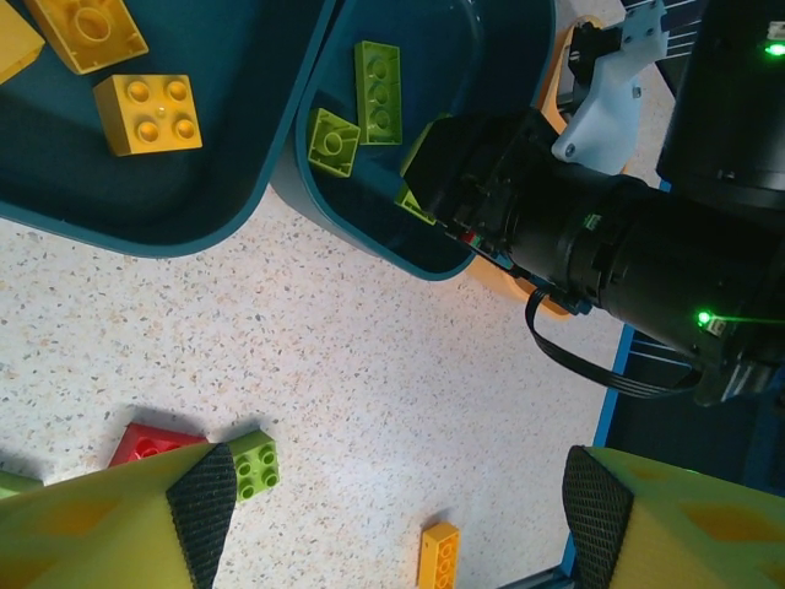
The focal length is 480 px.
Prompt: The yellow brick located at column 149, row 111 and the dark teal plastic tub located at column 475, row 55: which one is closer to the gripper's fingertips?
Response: yellow brick

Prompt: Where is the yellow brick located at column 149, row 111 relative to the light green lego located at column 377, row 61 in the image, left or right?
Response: left

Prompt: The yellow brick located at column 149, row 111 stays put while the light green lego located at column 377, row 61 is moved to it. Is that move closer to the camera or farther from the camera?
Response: closer

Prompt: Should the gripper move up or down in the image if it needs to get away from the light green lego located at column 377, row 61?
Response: down

